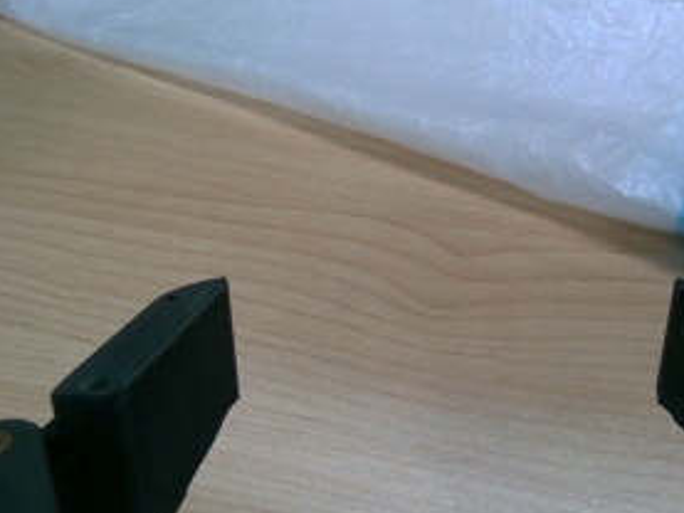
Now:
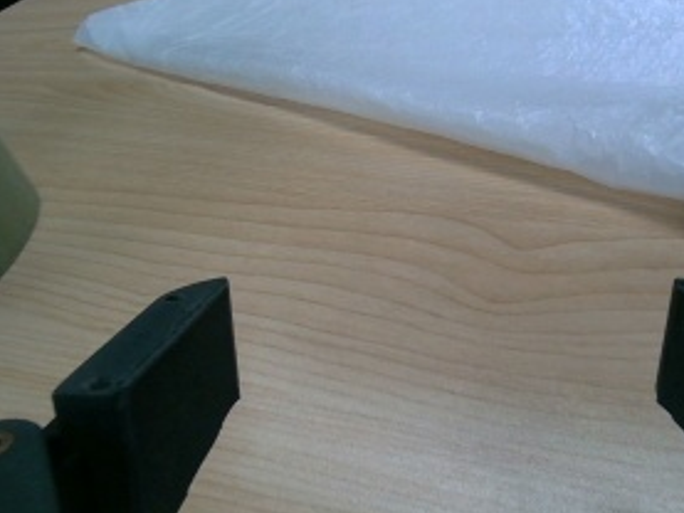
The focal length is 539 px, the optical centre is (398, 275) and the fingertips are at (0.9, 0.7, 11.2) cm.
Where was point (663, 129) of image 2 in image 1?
[595, 149]
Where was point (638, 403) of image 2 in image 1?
[567, 406]
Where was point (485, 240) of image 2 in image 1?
[426, 246]
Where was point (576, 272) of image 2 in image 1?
[512, 280]
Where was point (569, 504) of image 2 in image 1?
[502, 502]
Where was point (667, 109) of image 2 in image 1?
[600, 130]
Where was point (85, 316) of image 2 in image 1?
[0, 309]
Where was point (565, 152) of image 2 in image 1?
[506, 164]
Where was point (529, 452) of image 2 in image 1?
[466, 453]
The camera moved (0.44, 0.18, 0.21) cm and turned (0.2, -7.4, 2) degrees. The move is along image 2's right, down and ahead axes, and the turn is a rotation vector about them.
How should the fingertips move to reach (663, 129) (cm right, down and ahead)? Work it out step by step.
Same point in image 1: (595, 149)
Lens distortion: small
Without the rotation = (595, 149) rotated by (-0.2, 7.4, -2) degrees = (673, 135)
Disparity in x = 673 - 663 = 10 px
Pixels from centre = 673 - 398 = 275 px
Depth = (focal length * move right - pixels from centre * move ahead) / disparity = (539 * 0.44 - 275 * 0.21) / 10 = (237.16 - 57.75) / 10 = 179.41 / 10 = 17.9 cm
Right of the camera = (x - centre x) * depth / focal length = (663 - 398) * 17.9 / 539 = 8.8 cm
Down from the camera = (y - centre y) * depth / focal length = (129 - 275) * 17.9 / 539 = -4.8 cm
From the fingertips = (right, down, depth) - fingertips = (8.8, -4.8, 17.9) - (0.9, 0.7, 11.2) = (7.9, -5.5, 6.7) cm
Is that point where the fingertips would close? no
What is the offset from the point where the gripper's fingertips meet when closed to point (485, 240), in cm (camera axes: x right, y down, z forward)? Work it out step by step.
Same point in image 1: (426, 246)
Lens distortion: small
Without the rotation = (426, 246) rotated by (-0.2, 7.4, -2) degrees = (496, 245)
Disparity in x = 496 - 485 = 11 px
Pixels from centre = 496 - 398 = 98 px
Depth = (focal length * move right - pixels from centre * move ahead) / disparity = (539 * 0.44 - 98 * 0.21) / 11 = (237.16 - 20.58) / 11 = 216.58 / 11 = 19.7 cm
Right of the camera = (x - centre x) * depth / focal length = (485 - 398) * 19.7 / 539 = 3.2 cm
Down from the camera = (y - centre y) * depth / focal length = (240 - 275) * 19.7 / 539 = -1.3 cm
From the fingertips = (right, down, depth) - fingertips = (3.2, -1.3, 19.7) - (0.9, 0.7, 11.2) = (2.3, -2.0, 8.5) cm
Is that point where the fingertips would close? no
